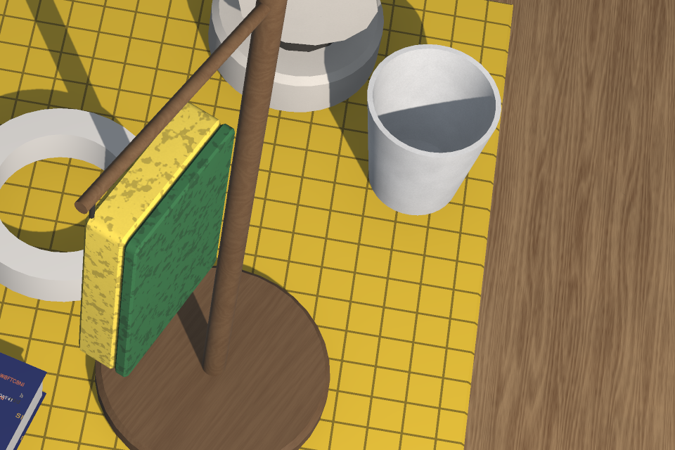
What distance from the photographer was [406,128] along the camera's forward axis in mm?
1360

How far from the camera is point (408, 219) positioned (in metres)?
1.345

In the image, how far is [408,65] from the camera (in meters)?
1.316

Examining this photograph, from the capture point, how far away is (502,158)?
247.4 cm

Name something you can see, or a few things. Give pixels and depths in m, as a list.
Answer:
- cup (428, 119): 1.354 m

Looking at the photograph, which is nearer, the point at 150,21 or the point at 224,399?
the point at 224,399

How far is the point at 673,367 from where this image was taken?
2371 mm

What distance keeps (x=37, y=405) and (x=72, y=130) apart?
16.2 cm

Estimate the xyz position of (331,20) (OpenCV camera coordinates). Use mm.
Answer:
(-3, -113, 1304)

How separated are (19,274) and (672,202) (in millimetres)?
1308

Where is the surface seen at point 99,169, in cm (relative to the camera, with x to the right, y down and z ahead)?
(-13.5, -3.2, 133.8)

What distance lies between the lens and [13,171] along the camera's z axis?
132.7cm

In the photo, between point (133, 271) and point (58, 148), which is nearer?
point (133, 271)

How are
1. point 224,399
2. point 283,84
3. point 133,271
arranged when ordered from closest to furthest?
point 133,271, point 224,399, point 283,84

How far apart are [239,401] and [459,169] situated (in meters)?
0.177

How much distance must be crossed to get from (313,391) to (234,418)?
0.151 ft

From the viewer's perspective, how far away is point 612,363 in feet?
7.758

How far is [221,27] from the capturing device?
1.356 meters
